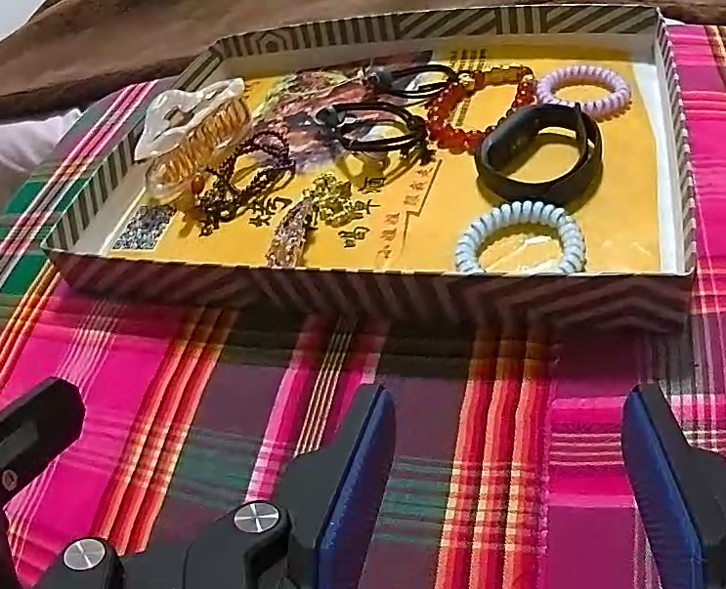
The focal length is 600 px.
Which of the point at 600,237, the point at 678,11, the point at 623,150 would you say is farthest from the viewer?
the point at 678,11

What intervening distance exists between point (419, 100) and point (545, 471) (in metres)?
0.24

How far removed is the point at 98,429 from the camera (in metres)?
0.26

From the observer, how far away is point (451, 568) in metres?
0.18

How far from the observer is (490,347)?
23.0 centimetres

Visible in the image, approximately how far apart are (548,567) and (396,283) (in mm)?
115

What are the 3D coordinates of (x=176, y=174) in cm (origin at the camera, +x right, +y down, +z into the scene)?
(-11.4, -6.9, 34.5)

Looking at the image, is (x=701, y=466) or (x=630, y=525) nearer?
(x=701, y=466)

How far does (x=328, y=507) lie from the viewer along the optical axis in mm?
85

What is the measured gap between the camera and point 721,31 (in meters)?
0.34

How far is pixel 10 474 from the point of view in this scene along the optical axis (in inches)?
5.00

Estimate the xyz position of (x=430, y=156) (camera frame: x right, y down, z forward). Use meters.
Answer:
(0.034, -0.072, 0.310)

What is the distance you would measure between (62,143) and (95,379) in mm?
301

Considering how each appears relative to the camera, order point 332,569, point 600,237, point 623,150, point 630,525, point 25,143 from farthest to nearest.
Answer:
1. point 25,143
2. point 623,150
3. point 600,237
4. point 630,525
5. point 332,569

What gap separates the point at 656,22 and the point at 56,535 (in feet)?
1.41

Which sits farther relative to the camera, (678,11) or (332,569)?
(678,11)

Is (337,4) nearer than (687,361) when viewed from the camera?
No

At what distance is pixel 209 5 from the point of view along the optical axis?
70.8 centimetres

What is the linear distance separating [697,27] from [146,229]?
0.40m

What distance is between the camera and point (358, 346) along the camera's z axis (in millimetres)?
249

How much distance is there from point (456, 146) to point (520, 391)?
0.497 feet

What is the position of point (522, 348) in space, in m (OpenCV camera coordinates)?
(0.061, 0.021, 0.225)

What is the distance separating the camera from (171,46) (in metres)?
0.63
